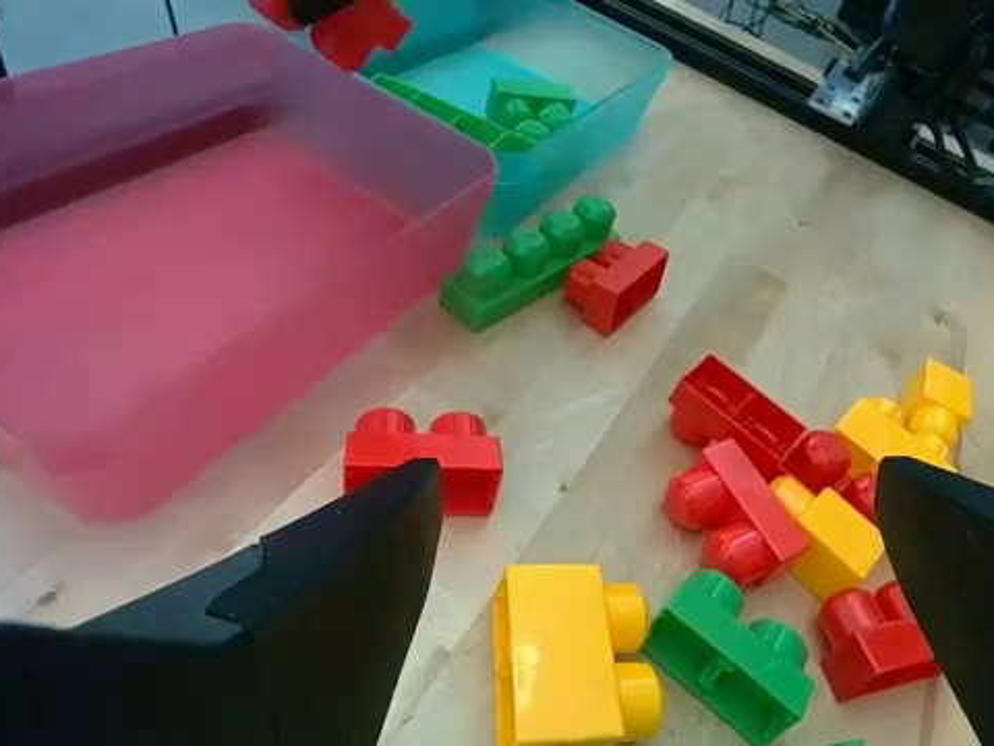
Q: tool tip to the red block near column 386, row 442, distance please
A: 7.6 in
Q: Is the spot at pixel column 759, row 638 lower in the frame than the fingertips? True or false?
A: True
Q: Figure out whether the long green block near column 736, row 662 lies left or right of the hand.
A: Right
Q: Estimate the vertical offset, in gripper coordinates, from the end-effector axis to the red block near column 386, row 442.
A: Down: 2.5 in
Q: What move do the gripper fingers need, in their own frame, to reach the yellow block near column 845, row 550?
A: Right: 4.2 in, down: 4.9 in, forward: 6.6 in
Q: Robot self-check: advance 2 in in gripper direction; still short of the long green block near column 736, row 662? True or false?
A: True
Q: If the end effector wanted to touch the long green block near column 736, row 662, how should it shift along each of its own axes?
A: Right: 1.8 in, down: 5.3 in, forward: 4.3 in
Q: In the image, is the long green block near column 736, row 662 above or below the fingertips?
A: Below
